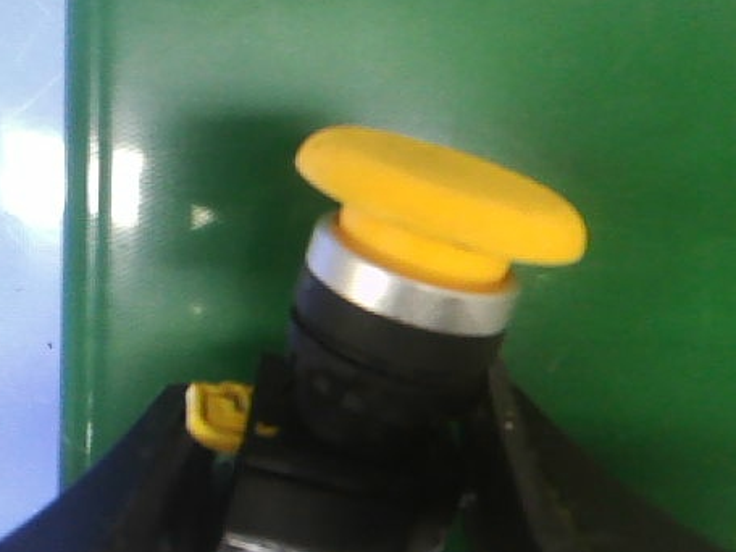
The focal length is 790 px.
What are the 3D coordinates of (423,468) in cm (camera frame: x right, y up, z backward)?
(0.8, -2.7, -11.2)

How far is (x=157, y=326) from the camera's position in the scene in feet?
0.477

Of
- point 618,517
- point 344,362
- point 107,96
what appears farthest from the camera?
point 107,96

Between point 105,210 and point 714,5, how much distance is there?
0.383 ft

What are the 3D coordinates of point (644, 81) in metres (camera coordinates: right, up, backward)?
(0.051, 0.036, -0.149)

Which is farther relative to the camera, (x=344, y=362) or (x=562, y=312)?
(x=562, y=312)

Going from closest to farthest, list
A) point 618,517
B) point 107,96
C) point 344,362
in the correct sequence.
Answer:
point 618,517 < point 344,362 < point 107,96

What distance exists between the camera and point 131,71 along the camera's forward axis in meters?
0.139

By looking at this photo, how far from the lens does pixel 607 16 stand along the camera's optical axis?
0.146 m

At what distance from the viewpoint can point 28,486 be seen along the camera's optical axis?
206 mm

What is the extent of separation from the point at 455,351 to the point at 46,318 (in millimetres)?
139

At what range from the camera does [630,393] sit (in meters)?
0.157

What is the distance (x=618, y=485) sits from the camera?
8.5 cm

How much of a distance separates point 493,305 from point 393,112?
49mm

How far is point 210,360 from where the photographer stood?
0.482 ft

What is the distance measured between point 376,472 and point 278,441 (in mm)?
14

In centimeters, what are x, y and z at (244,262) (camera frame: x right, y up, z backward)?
(-2.3, 0.3, -14.5)

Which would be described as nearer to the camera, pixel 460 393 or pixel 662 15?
pixel 460 393

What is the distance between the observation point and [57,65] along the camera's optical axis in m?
0.201

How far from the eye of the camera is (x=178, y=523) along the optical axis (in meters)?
0.088

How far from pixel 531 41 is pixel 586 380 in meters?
0.064

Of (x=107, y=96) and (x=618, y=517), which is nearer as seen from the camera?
(x=618, y=517)
